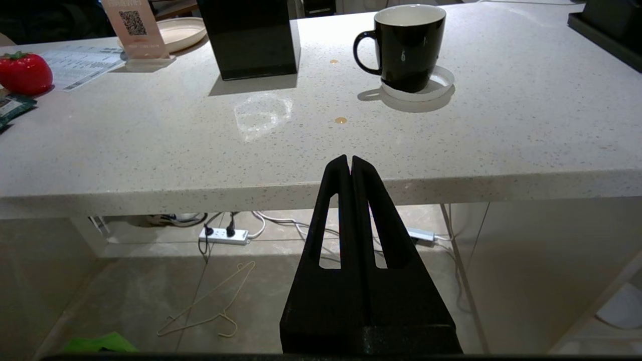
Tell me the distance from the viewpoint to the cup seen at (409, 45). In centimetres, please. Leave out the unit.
41
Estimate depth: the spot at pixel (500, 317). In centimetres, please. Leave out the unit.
86
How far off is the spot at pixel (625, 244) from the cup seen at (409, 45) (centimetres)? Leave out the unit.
37
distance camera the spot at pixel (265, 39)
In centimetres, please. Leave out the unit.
50
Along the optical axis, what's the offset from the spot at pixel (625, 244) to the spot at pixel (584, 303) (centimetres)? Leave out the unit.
9
